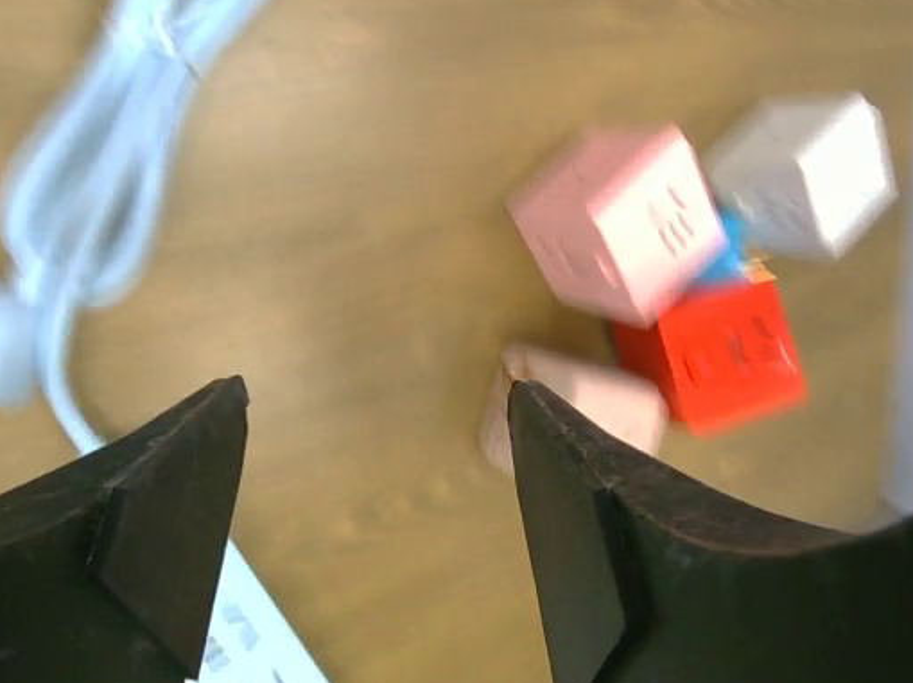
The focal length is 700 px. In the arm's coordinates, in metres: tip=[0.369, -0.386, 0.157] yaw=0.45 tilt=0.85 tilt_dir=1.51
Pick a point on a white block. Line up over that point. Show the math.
White block: at (800, 167)
Going straight down, the gripper lands at: (215, 303)
Error right in the picture ≈ 0.265 m
Error up in the picture ≈ 0.052 m
Picture right, in the arm's axes = (cos(yaw), sin(yaw)) = (cos(0.45), sin(0.45)) = (0.900, 0.435)
Picture up, in the arm's axes = (-sin(yaw), cos(yaw)) = (-0.435, 0.900)
Move = error right * picture right + error up * picture up = 0.265 * (0.900, 0.435) + 0.052 * (-0.435, 0.900) = (0.216, 0.162) m
Target = tip + move = (0.369, -0.386) + (0.216, 0.162) = (0.585, -0.224) m
Length of the move = sqrt(0.216^2 + 0.162^2) = 0.270 m
Lined up before moving (within 0.02 m)? 0.270 >= 0.02, so no
